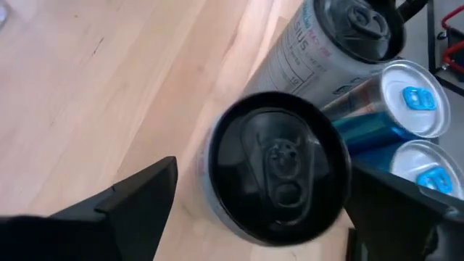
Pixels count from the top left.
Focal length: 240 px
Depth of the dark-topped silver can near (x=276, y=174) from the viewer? 3.4in
